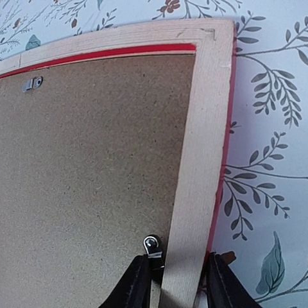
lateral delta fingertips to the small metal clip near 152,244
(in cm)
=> left: 1.2
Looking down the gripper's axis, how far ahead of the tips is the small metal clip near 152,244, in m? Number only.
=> 0.007
